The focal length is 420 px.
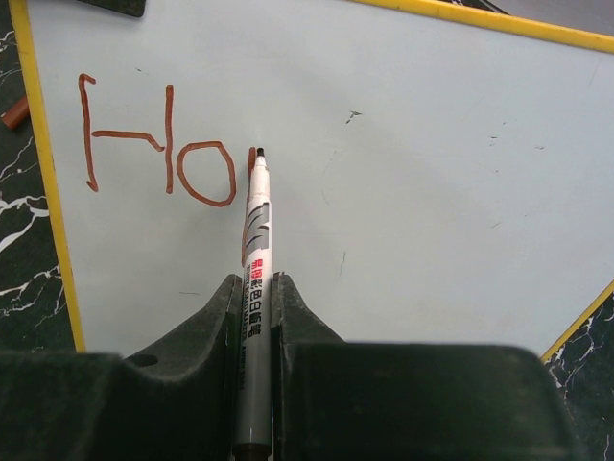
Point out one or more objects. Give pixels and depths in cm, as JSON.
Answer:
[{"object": "grey marker", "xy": [259, 226], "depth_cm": 15.6}, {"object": "board", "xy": [448, 192], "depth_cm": 22.3}]

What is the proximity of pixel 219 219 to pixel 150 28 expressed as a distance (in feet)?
0.311

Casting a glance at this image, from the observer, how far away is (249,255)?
0.484ft

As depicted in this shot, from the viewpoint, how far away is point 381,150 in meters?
0.203

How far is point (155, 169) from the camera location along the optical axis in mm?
194

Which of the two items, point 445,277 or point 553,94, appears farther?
point 445,277

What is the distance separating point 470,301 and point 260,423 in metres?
0.220

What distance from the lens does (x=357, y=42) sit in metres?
0.170

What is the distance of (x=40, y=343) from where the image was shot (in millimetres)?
306

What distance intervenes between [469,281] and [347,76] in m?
0.158

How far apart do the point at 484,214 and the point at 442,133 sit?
0.200 ft

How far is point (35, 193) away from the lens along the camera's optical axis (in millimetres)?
333

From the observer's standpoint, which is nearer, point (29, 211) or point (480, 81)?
point (480, 81)

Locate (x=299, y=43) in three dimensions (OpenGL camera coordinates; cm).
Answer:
(-0.3, 7.5, -16.7)

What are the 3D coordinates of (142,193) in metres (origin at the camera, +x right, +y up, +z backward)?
(-0.082, 0.018, -0.201)

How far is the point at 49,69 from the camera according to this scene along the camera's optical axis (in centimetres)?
16.1

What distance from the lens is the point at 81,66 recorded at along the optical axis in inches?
6.38

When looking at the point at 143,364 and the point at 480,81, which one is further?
the point at 480,81
